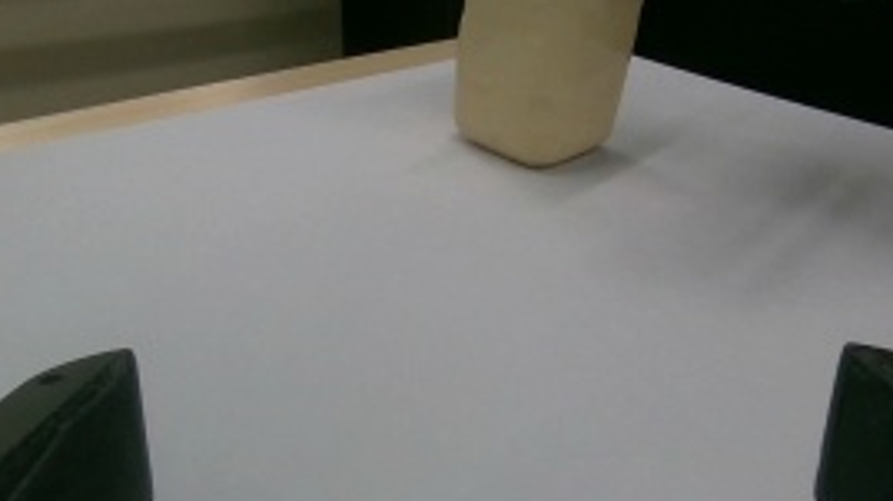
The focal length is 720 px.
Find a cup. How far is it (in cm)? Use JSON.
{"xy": [549, 44], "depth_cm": 38.1}
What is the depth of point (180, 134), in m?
0.435
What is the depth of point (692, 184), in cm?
42.6
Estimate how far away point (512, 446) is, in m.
0.239
